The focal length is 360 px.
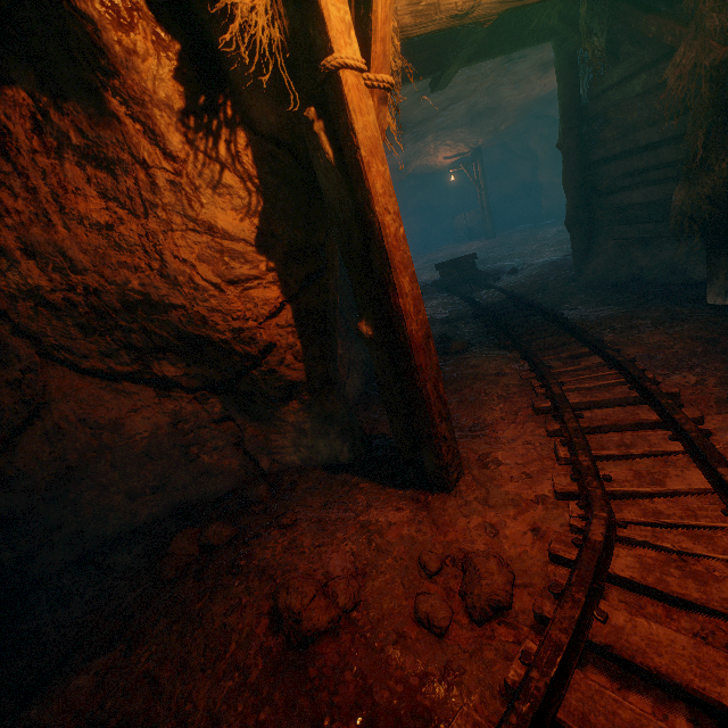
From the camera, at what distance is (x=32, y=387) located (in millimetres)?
3150

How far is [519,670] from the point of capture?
1648 millimetres

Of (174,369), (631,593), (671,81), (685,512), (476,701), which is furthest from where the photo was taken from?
(671,81)

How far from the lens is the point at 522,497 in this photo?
2705 millimetres

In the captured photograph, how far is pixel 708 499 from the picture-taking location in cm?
219

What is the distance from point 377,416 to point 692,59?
5.35 metres

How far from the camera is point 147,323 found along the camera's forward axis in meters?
3.03

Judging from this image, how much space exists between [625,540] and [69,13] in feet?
14.4

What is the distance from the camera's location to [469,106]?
39.2 ft

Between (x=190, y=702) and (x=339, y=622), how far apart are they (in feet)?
2.84

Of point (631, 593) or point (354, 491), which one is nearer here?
point (631, 593)

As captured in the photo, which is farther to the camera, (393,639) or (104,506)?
(104,506)

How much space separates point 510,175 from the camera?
24.2 meters

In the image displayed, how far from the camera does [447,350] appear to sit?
5.46 m

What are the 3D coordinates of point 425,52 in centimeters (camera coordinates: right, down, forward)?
(91, -457, 534)

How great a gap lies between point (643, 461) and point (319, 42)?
3.44 meters

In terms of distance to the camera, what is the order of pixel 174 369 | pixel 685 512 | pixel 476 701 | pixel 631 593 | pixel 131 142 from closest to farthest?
pixel 476 701
pixel 631 593
pixel 685 512
pixel 131 142
pixel 174 369

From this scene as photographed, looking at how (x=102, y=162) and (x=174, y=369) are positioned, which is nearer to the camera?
(x=102, y=162)

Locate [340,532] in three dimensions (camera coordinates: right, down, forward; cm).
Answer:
(-18, 130, 280)

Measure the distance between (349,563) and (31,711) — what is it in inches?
83.0

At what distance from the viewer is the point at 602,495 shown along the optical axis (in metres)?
2.29

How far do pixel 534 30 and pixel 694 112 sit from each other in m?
2.88

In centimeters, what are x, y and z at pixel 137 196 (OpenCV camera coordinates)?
(-165, -122, 264)
